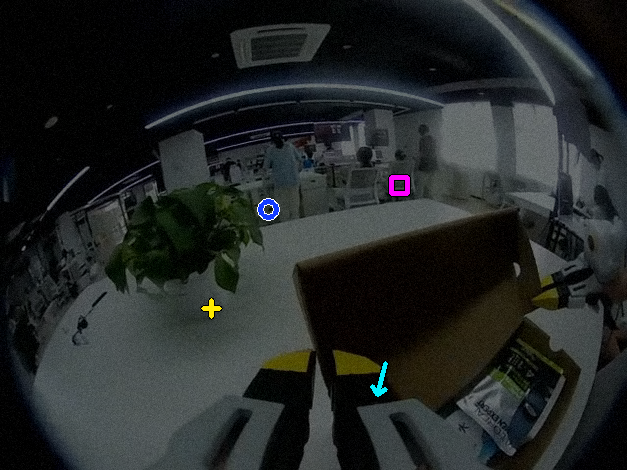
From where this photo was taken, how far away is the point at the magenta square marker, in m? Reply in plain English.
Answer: It's roughly 3.03 m from the lens.
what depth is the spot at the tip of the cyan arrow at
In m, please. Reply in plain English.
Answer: Its depth is about 0.06 m.
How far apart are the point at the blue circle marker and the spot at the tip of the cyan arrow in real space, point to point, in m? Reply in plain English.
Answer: Roughly 3.02 m in a straight line.
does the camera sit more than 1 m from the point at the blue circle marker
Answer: Yes.
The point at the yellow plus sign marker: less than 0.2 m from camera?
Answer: No.
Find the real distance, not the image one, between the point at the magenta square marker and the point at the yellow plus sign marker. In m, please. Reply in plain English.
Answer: Close to 3.25 m.
